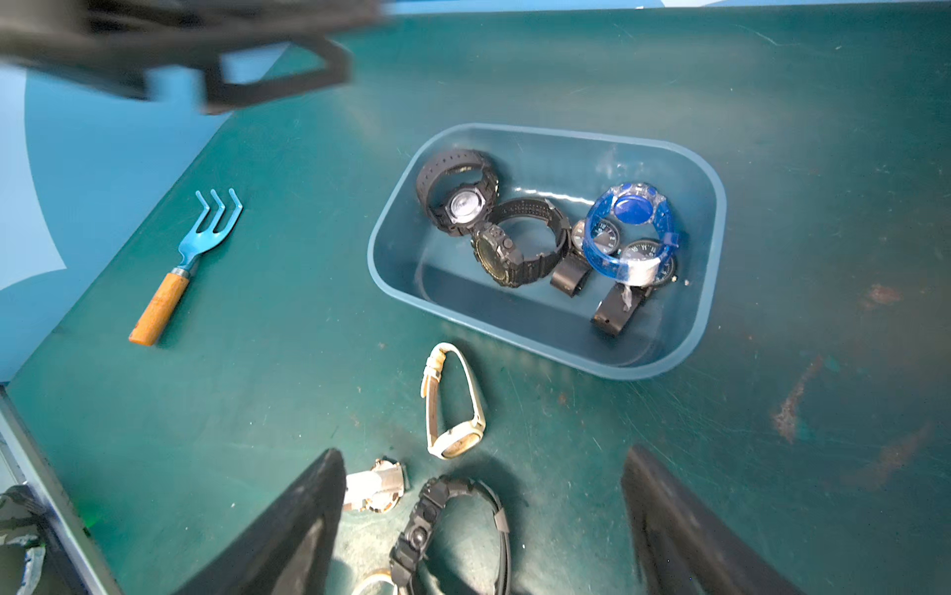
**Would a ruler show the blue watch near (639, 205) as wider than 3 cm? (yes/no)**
yes

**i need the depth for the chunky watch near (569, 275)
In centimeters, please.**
roughly 26.7 cm

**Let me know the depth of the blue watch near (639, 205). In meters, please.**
roughly 0.266 m

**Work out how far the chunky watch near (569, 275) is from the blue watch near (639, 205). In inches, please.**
roughly 3.0 in

